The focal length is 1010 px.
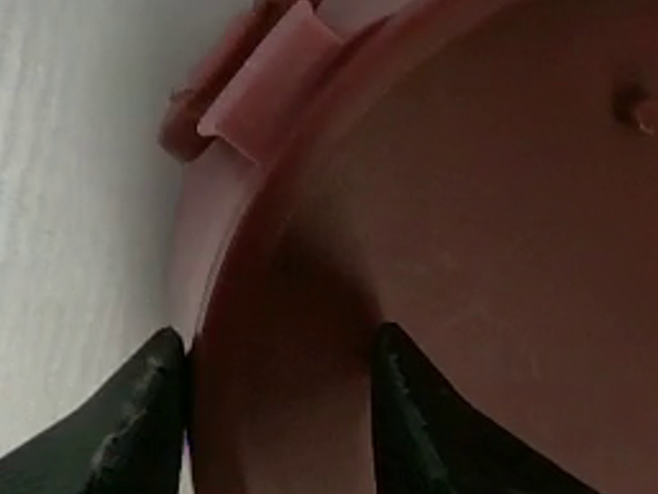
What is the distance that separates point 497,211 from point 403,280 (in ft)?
0.058

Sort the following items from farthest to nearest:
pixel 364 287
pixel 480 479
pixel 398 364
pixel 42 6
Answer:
pixel 42 6, pixel 364 287, pixel 398 364, pixel 480 479

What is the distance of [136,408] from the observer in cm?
10.8

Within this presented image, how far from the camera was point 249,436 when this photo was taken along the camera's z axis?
147mm

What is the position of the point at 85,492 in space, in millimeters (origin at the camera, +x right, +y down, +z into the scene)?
(-21, 21, 86)

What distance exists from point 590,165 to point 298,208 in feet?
0.149

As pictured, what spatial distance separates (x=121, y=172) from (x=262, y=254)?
0.068 m

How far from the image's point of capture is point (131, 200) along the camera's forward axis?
19.7 cm

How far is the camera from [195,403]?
0.454 feet

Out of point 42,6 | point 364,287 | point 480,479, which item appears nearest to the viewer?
point 480,479

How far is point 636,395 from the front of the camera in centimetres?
16.4

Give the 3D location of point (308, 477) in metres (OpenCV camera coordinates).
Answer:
(-0.003, 0.035, 0.152)

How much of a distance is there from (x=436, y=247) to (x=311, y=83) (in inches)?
1.22

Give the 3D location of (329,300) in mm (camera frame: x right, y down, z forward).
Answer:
(0, 8, 147)

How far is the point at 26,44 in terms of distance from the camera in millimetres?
185

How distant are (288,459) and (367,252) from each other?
0.033 meters

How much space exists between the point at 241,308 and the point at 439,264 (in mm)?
32

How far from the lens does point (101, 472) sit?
91mm

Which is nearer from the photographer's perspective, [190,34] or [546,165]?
[546,165]

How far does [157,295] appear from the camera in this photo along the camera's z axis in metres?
0.203

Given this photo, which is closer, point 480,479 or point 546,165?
point 480,479

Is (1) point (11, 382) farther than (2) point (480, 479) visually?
Yes

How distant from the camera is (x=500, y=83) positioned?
0.146m
